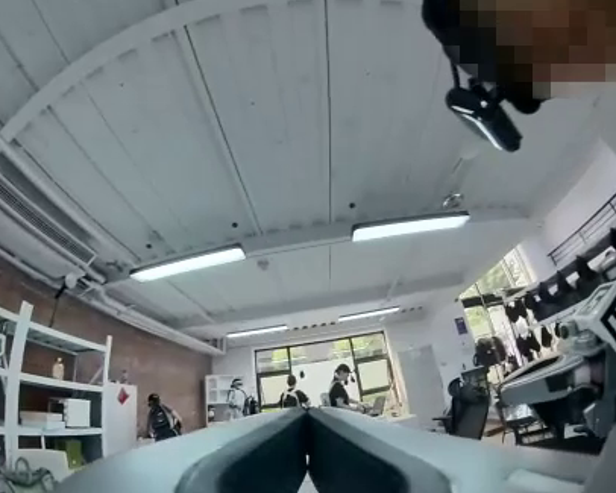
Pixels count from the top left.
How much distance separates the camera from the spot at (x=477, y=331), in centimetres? 462.2
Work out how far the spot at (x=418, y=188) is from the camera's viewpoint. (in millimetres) 2234
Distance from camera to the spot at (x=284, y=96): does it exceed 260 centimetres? no
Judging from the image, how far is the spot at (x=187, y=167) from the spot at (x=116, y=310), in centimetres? 239.7
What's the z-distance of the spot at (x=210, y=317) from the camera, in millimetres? 3903
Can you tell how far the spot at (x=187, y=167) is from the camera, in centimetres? 171.4
